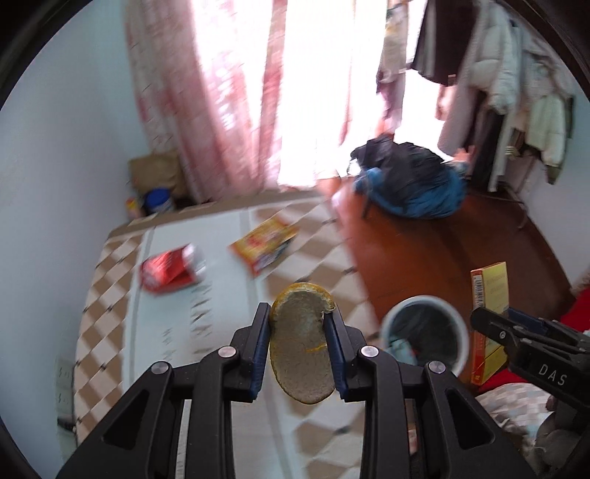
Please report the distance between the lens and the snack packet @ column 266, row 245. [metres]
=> Somewhere near 0.390 metres.
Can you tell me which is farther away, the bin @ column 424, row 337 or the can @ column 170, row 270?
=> The more distant is the bin.
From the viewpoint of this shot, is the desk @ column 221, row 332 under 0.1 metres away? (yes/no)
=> no
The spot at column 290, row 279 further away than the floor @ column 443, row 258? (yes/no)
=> no
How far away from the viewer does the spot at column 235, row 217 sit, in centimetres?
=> It's roughly 46.3 centimetres from the lens.
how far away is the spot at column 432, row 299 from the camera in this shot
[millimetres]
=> That's 505 millimetres.
